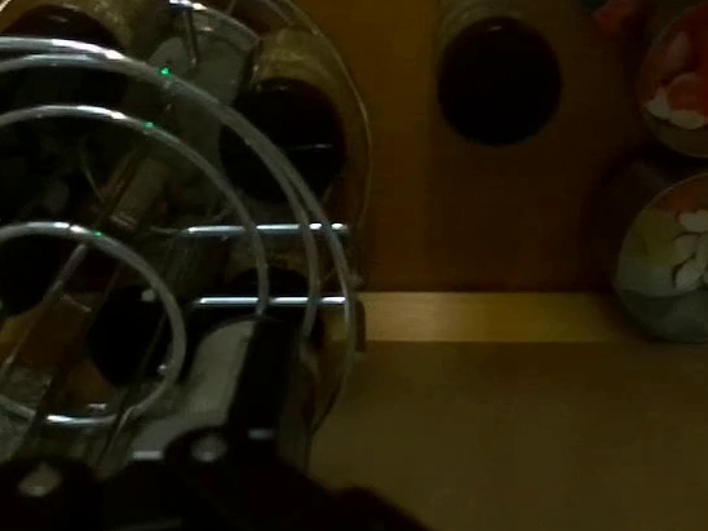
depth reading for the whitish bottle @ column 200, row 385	0.301 meters
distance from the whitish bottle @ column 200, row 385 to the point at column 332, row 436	0.117 meters
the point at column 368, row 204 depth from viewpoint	0.468 meters
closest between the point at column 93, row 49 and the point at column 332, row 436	The point at column 93, row 49
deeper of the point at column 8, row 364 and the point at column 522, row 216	The point at column 522, row 216
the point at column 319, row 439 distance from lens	0.405 meters
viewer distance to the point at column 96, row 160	0.356 meters
